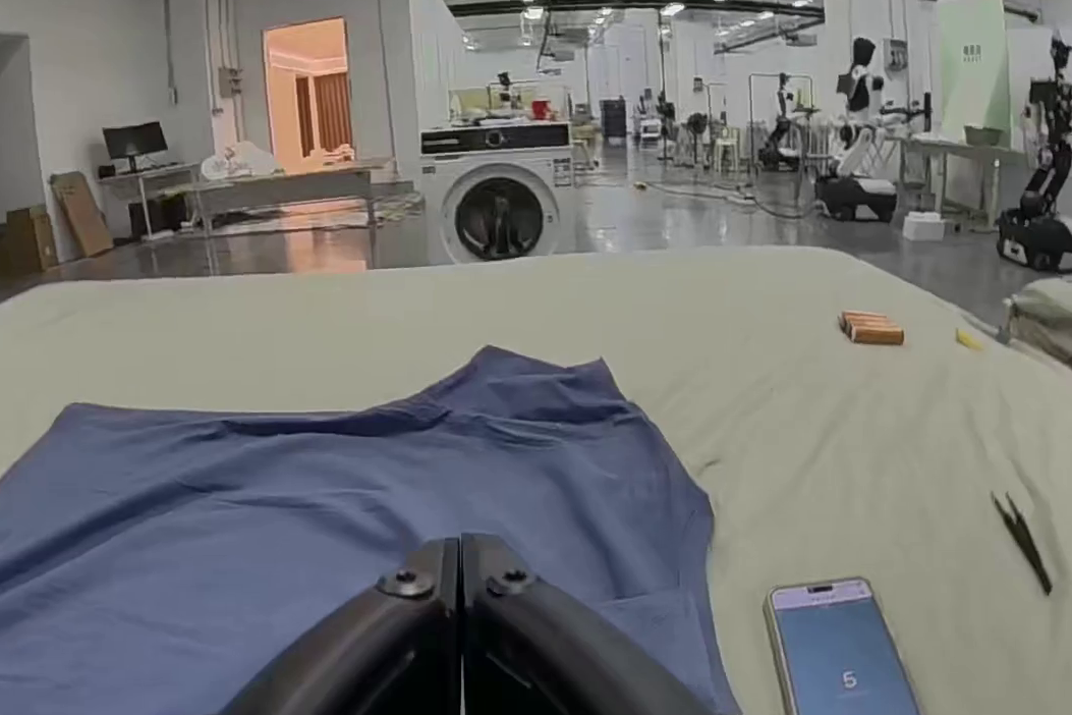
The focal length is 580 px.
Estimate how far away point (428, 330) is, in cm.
84.3
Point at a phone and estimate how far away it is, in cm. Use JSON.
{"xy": [839, 662], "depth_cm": 23.7}
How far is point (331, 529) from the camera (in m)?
0.419
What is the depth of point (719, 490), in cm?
42.4
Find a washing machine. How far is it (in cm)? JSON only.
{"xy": [493, 178], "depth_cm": 225.7}
